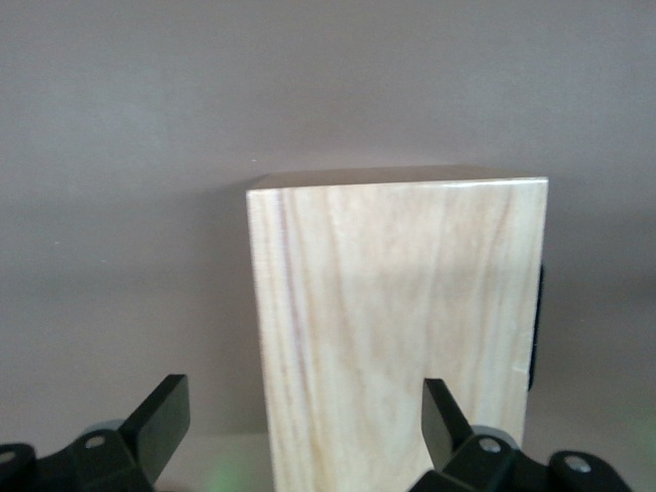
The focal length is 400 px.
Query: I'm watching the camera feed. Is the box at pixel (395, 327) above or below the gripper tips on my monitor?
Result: above
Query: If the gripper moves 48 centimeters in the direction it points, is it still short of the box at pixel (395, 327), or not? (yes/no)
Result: no
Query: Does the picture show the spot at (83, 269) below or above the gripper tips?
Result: above
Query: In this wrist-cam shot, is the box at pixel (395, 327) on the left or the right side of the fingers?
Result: right
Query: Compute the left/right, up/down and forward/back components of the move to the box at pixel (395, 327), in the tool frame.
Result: right by 6.9 centimeters, down by 2.7 centimeters, forward by 20.4 centimeters
